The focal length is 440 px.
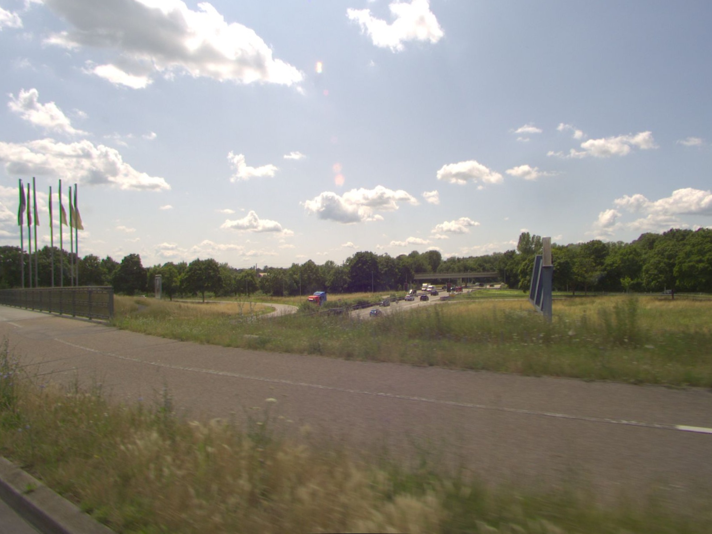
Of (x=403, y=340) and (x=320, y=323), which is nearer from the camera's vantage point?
(x=403, y=340)

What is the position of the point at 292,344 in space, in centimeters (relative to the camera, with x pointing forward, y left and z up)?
(814, 119, -139)

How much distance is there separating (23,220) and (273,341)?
91398 mm

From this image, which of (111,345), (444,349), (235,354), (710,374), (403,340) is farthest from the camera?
(111,345)

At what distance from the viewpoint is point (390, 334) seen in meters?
9.64

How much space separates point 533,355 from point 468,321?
2734mm

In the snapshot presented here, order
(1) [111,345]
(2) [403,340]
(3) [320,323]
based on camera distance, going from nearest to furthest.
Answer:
(2) [403,340], (1) [111,345], (3) [320,323]

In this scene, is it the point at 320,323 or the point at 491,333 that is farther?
the point at 320,323

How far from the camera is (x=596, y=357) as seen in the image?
6583 millimetres

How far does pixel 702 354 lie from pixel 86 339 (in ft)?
39.3

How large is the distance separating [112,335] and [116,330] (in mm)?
844

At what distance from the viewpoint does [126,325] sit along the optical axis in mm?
11697

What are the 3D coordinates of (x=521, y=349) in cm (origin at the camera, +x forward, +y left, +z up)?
(709, -270, -129)

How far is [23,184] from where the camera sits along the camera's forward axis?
77275 mm

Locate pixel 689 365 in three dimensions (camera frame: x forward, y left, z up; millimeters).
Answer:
(6334, -4867, -1380)

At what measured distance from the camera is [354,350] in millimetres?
7515

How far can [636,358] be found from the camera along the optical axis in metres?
6.47

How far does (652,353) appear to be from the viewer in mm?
6929

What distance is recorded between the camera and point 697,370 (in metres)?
5.93

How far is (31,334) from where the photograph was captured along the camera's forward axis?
11.1 metres

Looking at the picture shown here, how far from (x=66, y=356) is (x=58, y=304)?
12230 millimetres

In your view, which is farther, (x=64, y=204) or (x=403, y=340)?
(x=64, y=204)

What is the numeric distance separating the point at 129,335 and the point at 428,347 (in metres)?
7.12
